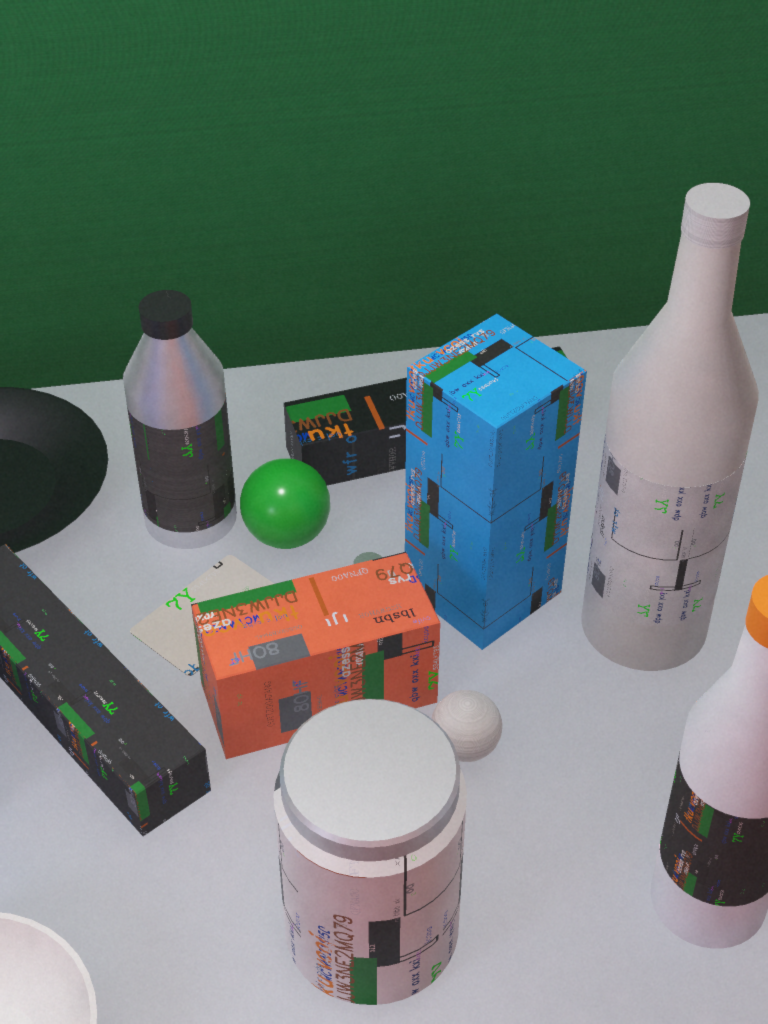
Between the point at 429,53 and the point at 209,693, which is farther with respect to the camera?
the point at 429,53

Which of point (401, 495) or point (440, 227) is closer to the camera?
point (401, 495)

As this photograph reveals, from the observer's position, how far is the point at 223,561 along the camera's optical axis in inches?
39.04

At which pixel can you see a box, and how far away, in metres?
(95, 704), 0.862 metres

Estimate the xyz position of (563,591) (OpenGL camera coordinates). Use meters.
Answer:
(0.111, -0.049, -0.974)

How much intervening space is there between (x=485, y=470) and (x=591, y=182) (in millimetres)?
444

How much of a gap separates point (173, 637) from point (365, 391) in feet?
0.710

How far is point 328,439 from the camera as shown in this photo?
3.323ft

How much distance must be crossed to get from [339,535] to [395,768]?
318 millimetres

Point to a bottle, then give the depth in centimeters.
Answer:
[674, 453], 80.8 centimeters

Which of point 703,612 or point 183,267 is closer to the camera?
point 703,612

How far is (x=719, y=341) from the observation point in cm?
78.3

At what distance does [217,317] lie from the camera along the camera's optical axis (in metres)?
1.241

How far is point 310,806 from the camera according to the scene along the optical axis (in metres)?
0.694

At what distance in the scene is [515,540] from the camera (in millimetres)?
895

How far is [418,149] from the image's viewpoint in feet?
3.817

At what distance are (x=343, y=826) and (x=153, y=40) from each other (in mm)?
612

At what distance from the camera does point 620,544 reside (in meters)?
0.870

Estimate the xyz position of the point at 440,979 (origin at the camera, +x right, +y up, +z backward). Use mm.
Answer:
(28, -233, -788)
